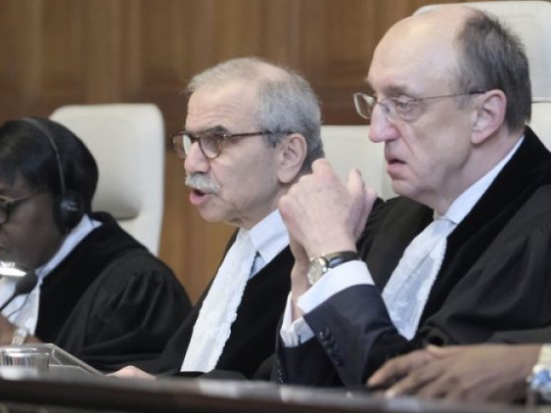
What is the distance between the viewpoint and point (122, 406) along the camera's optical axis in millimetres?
3205

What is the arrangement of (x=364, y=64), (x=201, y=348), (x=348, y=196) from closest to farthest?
(x=348, y=196)
(x=201, y=348)
(x=364, y=64)

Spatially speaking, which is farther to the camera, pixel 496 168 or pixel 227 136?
pixel 227 136

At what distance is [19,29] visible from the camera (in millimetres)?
12278

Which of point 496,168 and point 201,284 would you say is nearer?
point 496,168

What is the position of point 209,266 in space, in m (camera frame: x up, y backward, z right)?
(-0.22, -11.17, -0.24)

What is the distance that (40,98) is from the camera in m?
12.1

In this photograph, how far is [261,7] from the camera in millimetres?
10762

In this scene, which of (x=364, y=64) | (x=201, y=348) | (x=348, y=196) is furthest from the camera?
(x=364, y=64)

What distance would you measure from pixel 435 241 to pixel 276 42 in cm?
499

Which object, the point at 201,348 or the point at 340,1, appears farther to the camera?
the point at 340,1

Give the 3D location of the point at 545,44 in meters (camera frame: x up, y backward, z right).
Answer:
(0.35, -6.65, 0.59)

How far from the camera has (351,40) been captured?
1033 centimetres

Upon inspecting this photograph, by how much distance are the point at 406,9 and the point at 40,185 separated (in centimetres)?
254

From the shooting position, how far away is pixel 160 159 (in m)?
8.57

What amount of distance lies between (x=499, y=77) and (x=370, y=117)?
1.24 feet

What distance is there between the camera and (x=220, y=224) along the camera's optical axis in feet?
36.2

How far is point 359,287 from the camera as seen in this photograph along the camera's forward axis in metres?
5.06

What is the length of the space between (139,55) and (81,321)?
390cm

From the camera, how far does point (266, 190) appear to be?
6.65 metres

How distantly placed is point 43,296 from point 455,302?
2.83 metres

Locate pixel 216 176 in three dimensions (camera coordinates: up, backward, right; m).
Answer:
(0.06, -6.62, -0.13)

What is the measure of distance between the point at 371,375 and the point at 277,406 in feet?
6.68
